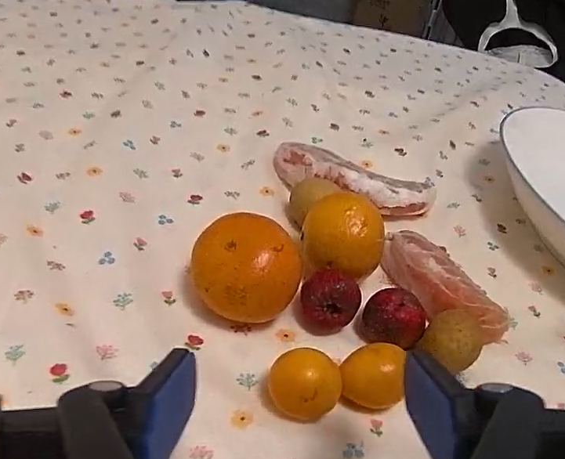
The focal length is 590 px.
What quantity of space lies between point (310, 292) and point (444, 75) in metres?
0.344

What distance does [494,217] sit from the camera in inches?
12.83

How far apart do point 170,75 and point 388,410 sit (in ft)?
0.873

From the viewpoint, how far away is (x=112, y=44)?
0.410m

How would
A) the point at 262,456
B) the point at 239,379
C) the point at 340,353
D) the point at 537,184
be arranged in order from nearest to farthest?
the point at 262,456, the point at 239,379, the point at 340,353, the point at 537,184

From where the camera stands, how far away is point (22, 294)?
0.213 m

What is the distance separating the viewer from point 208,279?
21.5 centimetres

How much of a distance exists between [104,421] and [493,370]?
18.9cm

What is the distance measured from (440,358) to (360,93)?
25.2 cm

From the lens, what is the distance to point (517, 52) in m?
1.153

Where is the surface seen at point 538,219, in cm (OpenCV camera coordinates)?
(13.6, -0.5, 29.0)

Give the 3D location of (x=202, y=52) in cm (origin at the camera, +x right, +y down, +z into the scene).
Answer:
(-6.0, -13.1, 41.7)

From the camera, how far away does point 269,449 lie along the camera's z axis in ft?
0.612

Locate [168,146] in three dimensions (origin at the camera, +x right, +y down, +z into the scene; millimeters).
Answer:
(-63, -45, 315)

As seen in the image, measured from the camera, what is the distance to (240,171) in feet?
1.020

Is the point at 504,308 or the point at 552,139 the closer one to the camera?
the point at 504,308

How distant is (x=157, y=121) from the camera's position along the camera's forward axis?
0.333 metres

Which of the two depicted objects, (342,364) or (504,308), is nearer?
(342,364)

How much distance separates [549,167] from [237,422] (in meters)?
0.284

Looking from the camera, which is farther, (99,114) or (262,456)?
(99,114)

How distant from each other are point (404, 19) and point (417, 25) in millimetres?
59

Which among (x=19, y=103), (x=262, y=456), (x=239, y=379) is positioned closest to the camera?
(x=262, y=456)

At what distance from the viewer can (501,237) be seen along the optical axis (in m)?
0.314
